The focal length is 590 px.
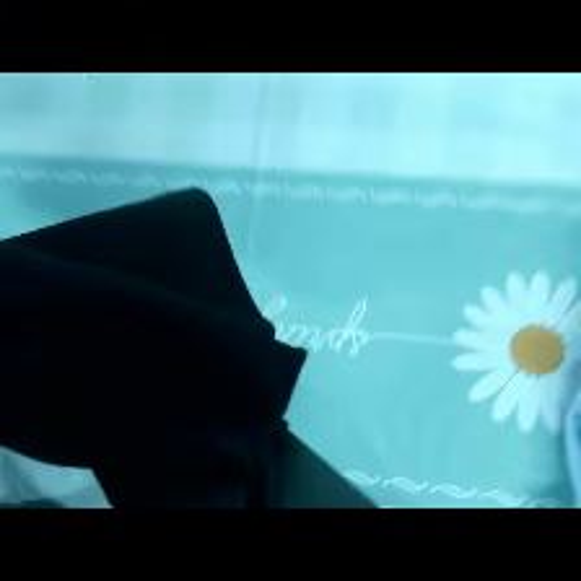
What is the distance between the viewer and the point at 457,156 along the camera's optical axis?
490mm

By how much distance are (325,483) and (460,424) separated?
35.4cm

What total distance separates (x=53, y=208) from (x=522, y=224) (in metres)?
0.402

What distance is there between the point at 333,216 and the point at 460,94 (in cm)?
14.6

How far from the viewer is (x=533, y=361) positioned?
1.514 ft

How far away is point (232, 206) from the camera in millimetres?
516

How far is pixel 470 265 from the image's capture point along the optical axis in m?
0.476

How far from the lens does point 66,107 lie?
55.1 centimetres

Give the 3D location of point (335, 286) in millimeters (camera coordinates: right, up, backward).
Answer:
(69, 30, -494)

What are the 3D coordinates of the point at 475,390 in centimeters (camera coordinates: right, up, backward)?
(17.6, -5.3, -46.7)

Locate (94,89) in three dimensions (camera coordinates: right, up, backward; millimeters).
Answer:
(-145, 215, -549)

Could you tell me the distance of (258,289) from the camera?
0.505 metres

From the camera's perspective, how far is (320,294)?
1.626 ft

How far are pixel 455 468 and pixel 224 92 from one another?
0.375 metres

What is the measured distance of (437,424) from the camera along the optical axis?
0.471m

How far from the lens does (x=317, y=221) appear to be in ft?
1.648

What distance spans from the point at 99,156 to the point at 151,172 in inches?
2.04

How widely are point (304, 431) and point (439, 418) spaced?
0.108 m
